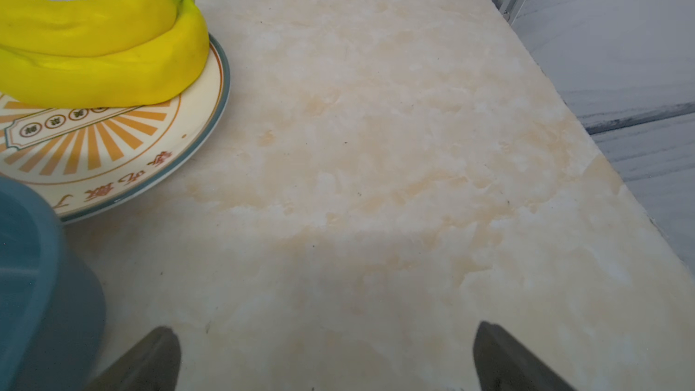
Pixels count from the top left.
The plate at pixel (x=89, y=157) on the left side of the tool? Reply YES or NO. YES
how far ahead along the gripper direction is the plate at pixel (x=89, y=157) Still 0.109 meters.
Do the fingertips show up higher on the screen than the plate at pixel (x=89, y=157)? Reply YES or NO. NO.
